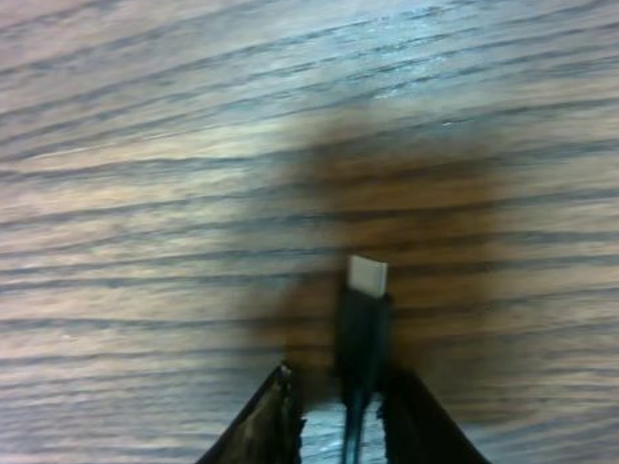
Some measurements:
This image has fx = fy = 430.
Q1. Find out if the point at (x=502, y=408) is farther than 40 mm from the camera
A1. Yes.

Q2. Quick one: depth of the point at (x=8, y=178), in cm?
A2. 10.2 cm.

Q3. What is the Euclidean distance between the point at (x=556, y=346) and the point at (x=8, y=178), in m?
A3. 0.126 m.

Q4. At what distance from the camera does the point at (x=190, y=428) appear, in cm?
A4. 10.7 cm.

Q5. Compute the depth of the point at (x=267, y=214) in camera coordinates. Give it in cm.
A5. 9.4 cm.

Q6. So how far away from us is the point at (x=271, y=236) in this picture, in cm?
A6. 9.5 cm.

